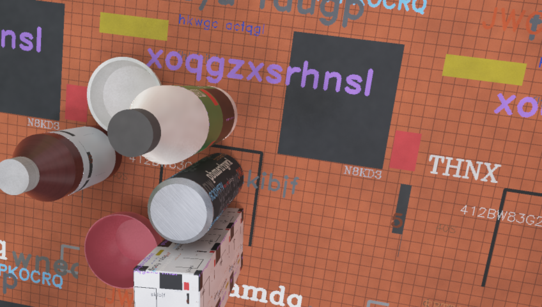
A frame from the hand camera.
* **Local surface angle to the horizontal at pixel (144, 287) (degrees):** 0 deg
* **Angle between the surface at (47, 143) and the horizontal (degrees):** 54 deg
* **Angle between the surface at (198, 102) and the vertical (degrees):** 1 deg
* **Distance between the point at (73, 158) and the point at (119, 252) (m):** 0.146m
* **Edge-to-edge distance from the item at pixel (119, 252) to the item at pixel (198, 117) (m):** 0.094m
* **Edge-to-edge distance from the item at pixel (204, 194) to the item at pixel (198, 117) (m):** 0.011m
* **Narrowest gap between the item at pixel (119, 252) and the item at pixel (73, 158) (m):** 0.034m
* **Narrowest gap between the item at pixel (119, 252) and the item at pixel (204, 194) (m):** 0.054m
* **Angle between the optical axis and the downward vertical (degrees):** 11 deg
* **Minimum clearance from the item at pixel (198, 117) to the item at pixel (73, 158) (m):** 0.077m
